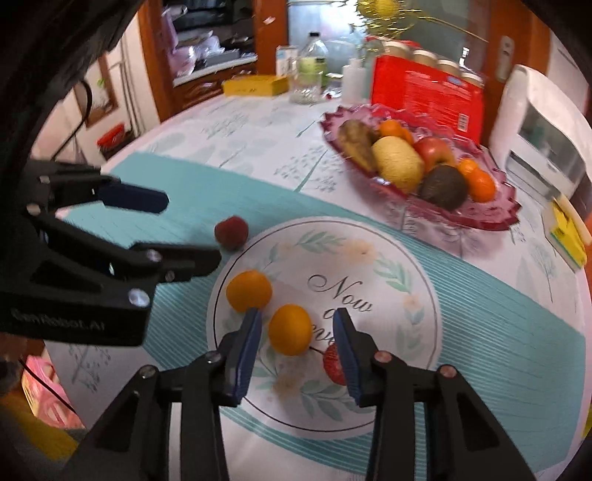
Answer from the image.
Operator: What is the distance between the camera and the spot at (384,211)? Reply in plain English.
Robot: The estimated depth of the spot at (384,211) from the camera is 24.2 cm.
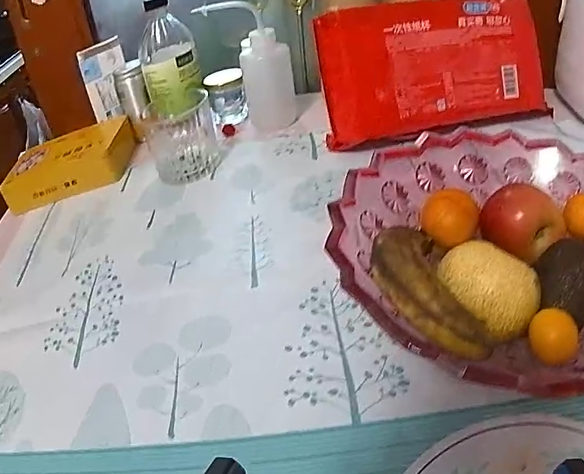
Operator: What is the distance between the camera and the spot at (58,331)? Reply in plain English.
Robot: The estimated depth of the spot at (58,331) from the camera is 38.7 cm.
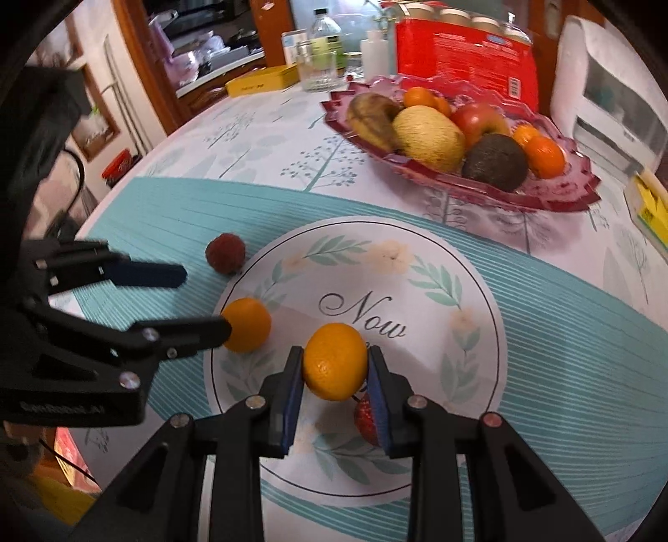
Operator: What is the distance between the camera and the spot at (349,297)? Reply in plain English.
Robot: The estimated depth of the spot at (349,297) from the camera is 16.8 cm.
